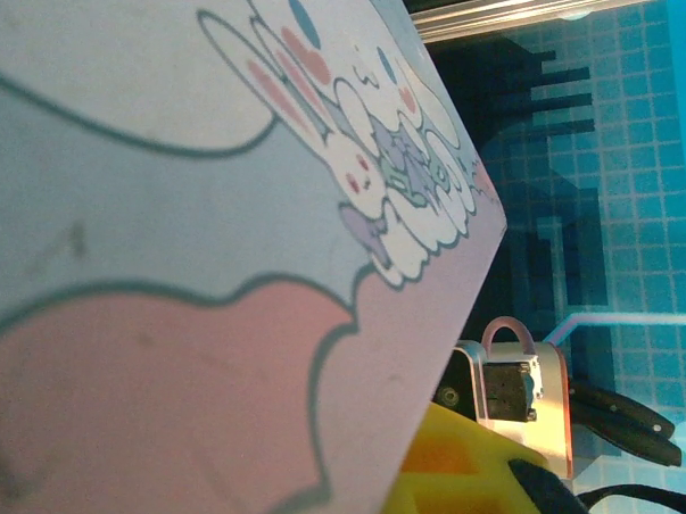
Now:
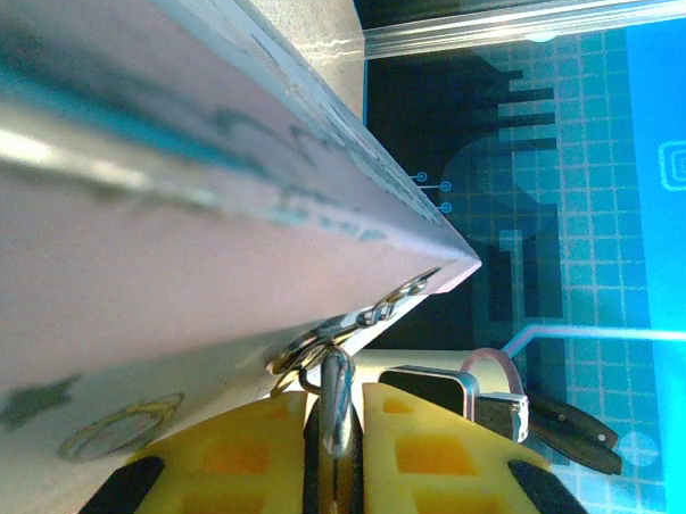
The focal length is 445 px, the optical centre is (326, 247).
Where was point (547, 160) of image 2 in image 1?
[585, 143]
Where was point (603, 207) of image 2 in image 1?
[647, 189]
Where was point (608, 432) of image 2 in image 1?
[662, 422]
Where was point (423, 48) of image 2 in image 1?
[453, 33]
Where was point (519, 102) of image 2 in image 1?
[552, 85]
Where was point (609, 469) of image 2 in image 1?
[666, 460]
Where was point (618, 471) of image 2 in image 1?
[677, 462]
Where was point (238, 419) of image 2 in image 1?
moved
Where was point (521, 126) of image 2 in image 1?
[556, 109]
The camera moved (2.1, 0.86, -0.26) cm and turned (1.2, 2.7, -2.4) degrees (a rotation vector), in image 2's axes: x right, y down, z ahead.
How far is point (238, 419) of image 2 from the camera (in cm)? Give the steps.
Same point in image 1: it moved, so can't triangulate
Estimated depth ≈ 7.4 cm
